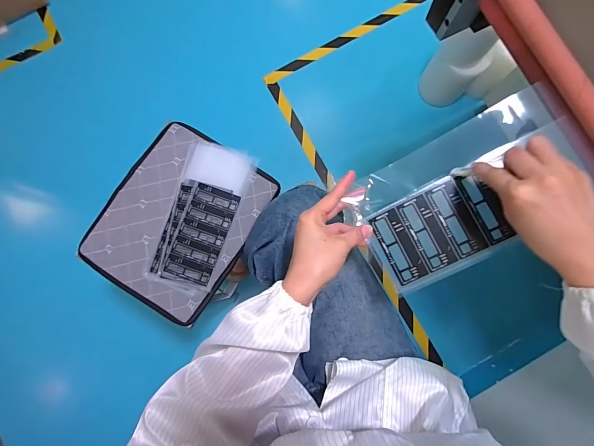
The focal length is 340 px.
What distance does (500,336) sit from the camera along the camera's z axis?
3.252 ft

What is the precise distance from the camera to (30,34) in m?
1.216

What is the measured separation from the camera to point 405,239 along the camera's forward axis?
401mm

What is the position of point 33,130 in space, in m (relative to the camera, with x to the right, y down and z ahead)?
(-1.060, -0.373, 1.355)

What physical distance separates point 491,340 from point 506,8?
0.923 m

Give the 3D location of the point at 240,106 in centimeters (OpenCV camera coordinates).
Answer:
(-35.8, -74.0, 214.7)

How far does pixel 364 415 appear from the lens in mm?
401

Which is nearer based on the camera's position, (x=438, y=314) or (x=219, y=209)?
(x=219, y=209)

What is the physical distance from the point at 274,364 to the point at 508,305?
0.894 metres

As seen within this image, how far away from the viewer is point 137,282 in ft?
2.063

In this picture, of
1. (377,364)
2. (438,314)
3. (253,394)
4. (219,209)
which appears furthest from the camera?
(438,314)

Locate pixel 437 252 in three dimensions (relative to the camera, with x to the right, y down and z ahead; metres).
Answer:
(0.164, 0.034, 0.393)

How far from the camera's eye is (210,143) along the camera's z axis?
2.180 ft

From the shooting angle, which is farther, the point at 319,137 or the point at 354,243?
the point at 319,137

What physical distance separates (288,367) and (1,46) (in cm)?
155.1

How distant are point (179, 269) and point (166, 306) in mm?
72

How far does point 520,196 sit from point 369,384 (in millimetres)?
285

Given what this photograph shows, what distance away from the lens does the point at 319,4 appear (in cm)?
210.2

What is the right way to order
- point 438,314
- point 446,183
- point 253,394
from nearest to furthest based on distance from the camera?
1. point 253,394
2. point 446,183
3. point 438,314

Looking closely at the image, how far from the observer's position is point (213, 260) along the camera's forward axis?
2.062 feet

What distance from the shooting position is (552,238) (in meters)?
0.283

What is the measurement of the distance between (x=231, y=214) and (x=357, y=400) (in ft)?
1.258

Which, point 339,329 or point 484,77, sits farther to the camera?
point 484,77
